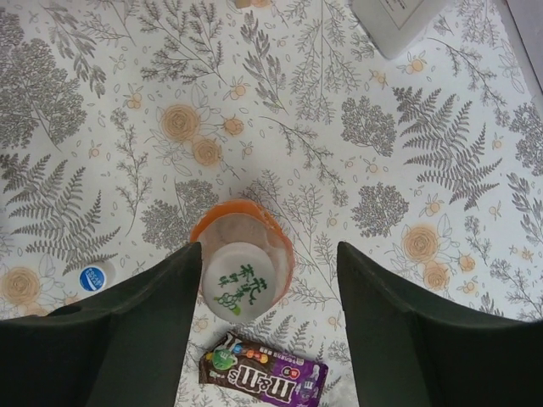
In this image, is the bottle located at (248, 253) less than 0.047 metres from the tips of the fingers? yes
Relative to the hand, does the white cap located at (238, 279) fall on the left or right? left
